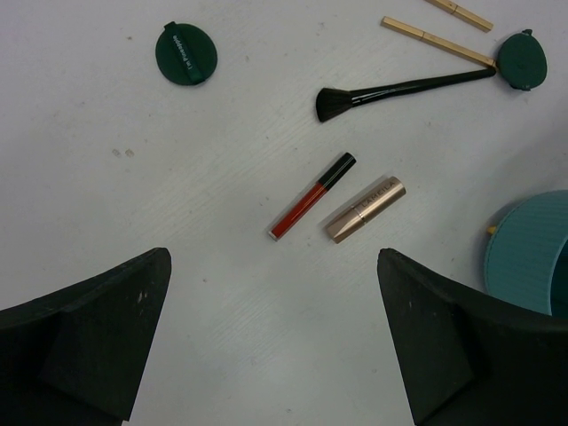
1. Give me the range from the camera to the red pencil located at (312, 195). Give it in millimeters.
314 mm.
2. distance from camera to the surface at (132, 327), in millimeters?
114 mm.
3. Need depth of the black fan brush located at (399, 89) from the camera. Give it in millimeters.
317 mm.
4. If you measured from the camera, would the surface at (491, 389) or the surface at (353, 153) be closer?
The surface at (491, 389).
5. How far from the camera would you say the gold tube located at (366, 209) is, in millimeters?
312 mm.
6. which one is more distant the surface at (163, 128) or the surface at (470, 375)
The surface at (163, 128).
